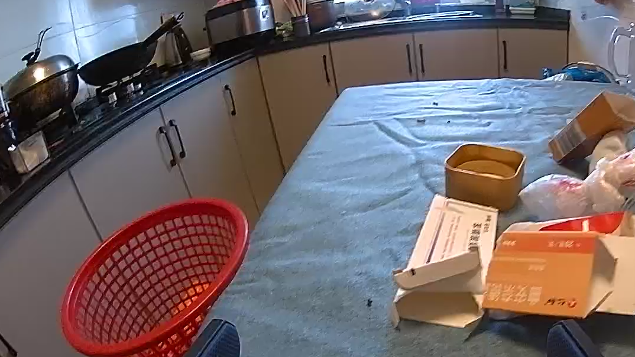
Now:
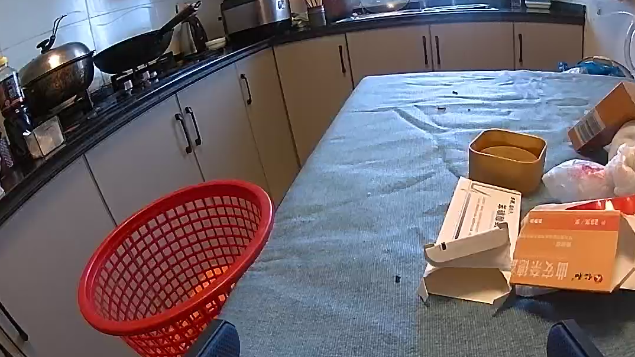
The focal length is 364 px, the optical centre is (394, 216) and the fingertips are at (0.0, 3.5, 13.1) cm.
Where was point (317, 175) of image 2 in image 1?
[293, 194]
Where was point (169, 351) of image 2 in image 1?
out of view
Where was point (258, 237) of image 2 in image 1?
[234, 257]
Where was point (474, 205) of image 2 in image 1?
[448, 224]
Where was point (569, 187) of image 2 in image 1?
[547, 204]
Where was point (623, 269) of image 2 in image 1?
[599, 292]
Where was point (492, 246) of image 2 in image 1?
[464, 270]
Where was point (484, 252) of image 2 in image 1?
[455, 276]
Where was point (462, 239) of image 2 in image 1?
[433, 263]
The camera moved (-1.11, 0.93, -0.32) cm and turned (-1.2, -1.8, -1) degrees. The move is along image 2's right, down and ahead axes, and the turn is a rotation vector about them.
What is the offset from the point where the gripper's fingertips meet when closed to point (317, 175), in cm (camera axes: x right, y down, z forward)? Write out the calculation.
Match in image 1: (293, 194)
Lens distortion: too large to triangulate
Depth ~ 34.6 cm
Right of the camera ~ -7.5 cm
Down from the camera ~ -3.9 cm
From the fingertips = (right, down, depth) - fingertips = (-7.5, -3.9, 34.6) - (0.0, 3.5, 13.1) = (-7.5, -7.4, 21.5) cm
Between the fingers? no
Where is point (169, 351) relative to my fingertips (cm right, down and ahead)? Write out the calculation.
Match in image 1: out of view, so can't triangulate
Depth ~ 22.4 cm
Right of the camera ~ -17.1 cm
Down from the camera ~ 10.4 cm
From the fingertips = (right, down, depth) - fingertips = (-17.1, 10.4, 22.4) - (0.0, 3.5, 13.1) = (-17.1, 6.9, 9.3) cm
Between the fingers? no
